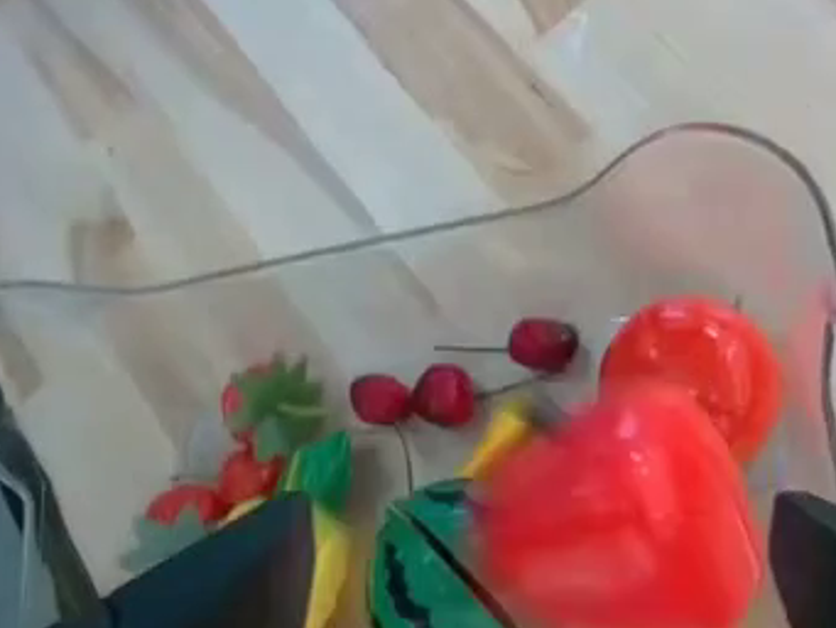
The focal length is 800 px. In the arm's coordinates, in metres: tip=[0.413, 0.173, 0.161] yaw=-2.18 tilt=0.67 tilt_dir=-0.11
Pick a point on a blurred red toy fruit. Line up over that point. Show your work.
Blurred red toy fruit: at (614, 521)
Going straight down, the gripper lands at: (666, 539)
Gap right in the image ~ -0.011 m
Gap up in the image ~ 0.004 m
Image right, in the arm's axes = (cos(yaw), sin(yaw)) = (cos(-2.18), sin(-2.18)) = (-0.572, -0.820)
Image up, in the arm's axes = (-sin(yaw), cos(yaw)) = (0.820, -0.572)
Move = gap right * image right + gap up * image up = -0.011 * (-0.572, -0.820) + 0.004 * (0.820, -0.572) = (0.010, 0.007) m
Target = tip + move = (0.413, 0.173) + (0.010, 0.007) = (0.423, 0.180) m
Distance to move = sqrt(0.010**2 + 0.007**2) = 0.012 m
Already lined up (within 0.02 m)? 0.012 < 0.02, so yes
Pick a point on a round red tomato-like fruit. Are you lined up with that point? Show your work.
Round red tomato-like fruit: at (699, 371)
Going straight down, the gripper lands at: (666, 539)
Gap right in the image ~ 0.007 m
Gap up in the image ~ 0.048 m
Image right, in the arm's axes = (cos(yaw), sin(yaw)) = (cos(-2.18), sin(-2.18)) = (-0.572, -0.820)
Image up, in the arm's axes = (-sin(yaw), cos(yaw)) = (0.820, -0.572)
Move = gap right * image right + gap up * image up = 0.007 * (-0.572, -0.820) + 0.048 * (0.820, -0.572) = (0.035, -0.033) m
Target = tip + move = (0.413, 0.173) + (0.035, -0.033) = (0.448, 0.140) m
Distance to move = sqrt(0.035**2 + (-0.033)**2) = 0.048 m
Lined up (within 0.02 m)? 0.048 >= 0.02, so no
